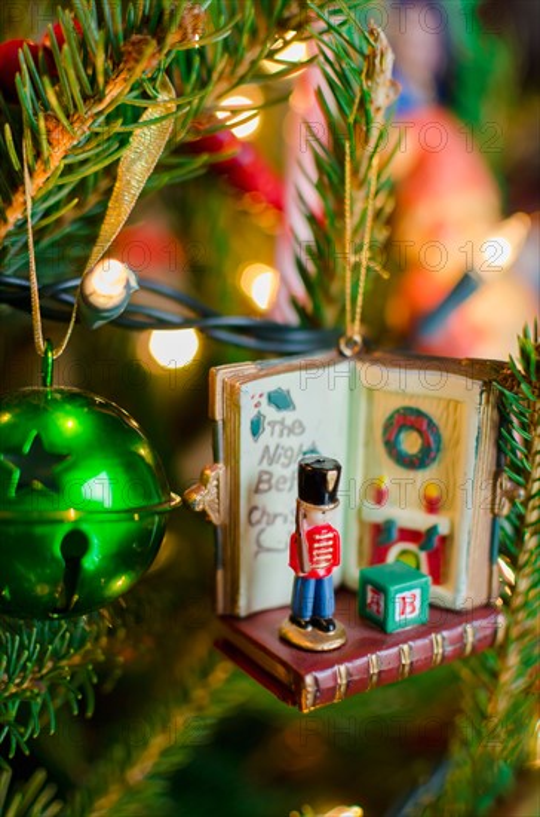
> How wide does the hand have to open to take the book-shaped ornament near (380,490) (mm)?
79 mm wide.
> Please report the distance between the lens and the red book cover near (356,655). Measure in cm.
It's roughly 29.4 cm from the lens.
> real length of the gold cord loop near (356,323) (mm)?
Approximately 54 mm.
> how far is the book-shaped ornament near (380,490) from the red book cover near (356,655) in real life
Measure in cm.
~4.8 cm
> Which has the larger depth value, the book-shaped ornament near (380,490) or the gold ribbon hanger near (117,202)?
Looks like the book-shaped ornament.
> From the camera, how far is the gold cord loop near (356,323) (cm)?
It's 31.9 cm away.
